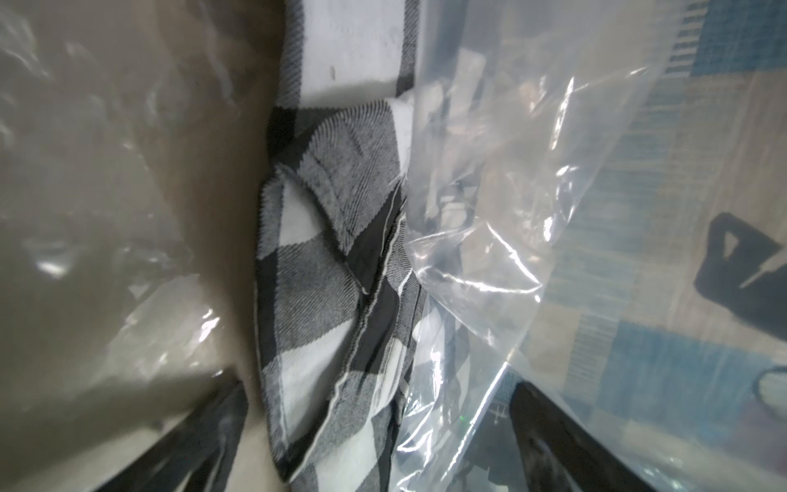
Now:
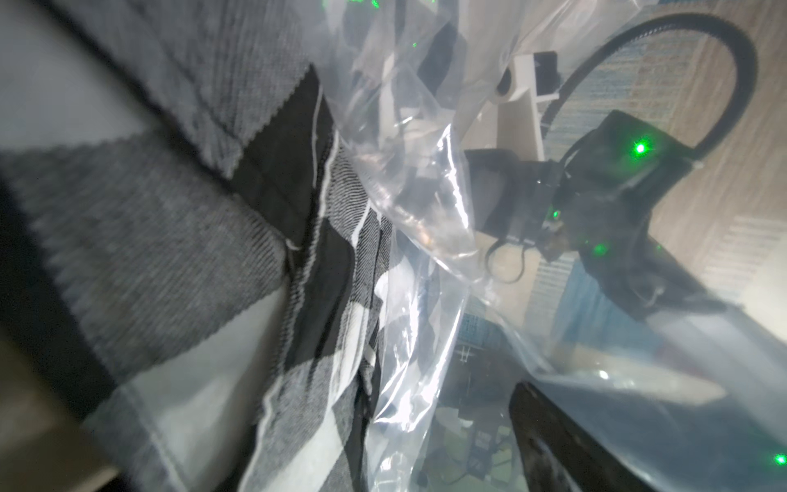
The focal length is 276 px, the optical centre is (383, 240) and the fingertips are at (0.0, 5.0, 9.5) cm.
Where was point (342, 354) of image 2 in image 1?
[383, 377]
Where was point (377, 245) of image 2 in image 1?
[416, 296]
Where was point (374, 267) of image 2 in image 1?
[413, 314]
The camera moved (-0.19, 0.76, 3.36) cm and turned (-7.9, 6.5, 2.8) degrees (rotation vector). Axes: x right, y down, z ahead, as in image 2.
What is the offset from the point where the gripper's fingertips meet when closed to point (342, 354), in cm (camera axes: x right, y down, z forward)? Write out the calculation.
In image 1: (383, 377)
Lens distortion: small, but non-square pixels can throw off triangulation
Depth ≈ 9.4 cm
Right of the camera ≈ -1.4 cm
Down from the camera ≈ 3.7 cm
Offset = (right, down, depth) - fingertips = (-1.4, 3.7, 9.4) - (0.0, 5.0, 9.5) = (-1.4, -1.3, -0.1) cm
Would the fingertips close on that exact spot? maybe
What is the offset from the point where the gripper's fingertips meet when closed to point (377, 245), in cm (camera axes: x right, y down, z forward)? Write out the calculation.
In image 1: (416, 296)
Lens distortion: small, but non-square pixels can throw off triangulation
Depth ≈ 11.7 cm
Right of the camera = (x - centre x) * depth / focal length = (377 - 383) * 11.7 / 276 = -0.3 cm
Down from the camera = (y - centre y) * depth / focal length = (245 - 240) * 11.7 / 276 = 0.2 cm
Offset = (right, down, depth) - fingertips = (-0.3, 0.2, 11.7) - (0.0, 5.0, 9.5) = (-0.3, -4.8, 2.2) cm
Would the fingertips close on that exact spot? no
